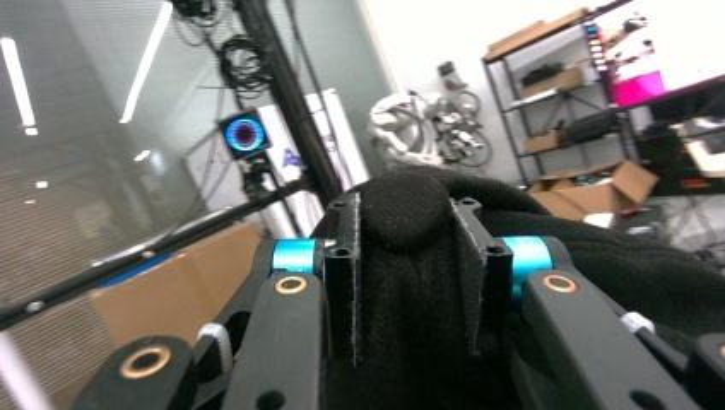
Q: Please estimate how far the spot at pixel [235, 146] lies from the spot at pixel [24, 147]. Give it in centimetres.
A: Somewhere around 201 cm.
Q: How much distance separates the camera from the spot at pixel [129, 258]? Give it in centimetres.
A: About 96 cm.
Q: Tell me how far into the scene the spot at pixel [199, 236] sits, measured from the camera. Give it in centimetres.
A: It's 108 cm away.
Q: Depth-wise, which is further back, the spot at pixel [235, 146] or the spot at pixel [91, 33]?
A: It would be the spot at pixel [91, 33].
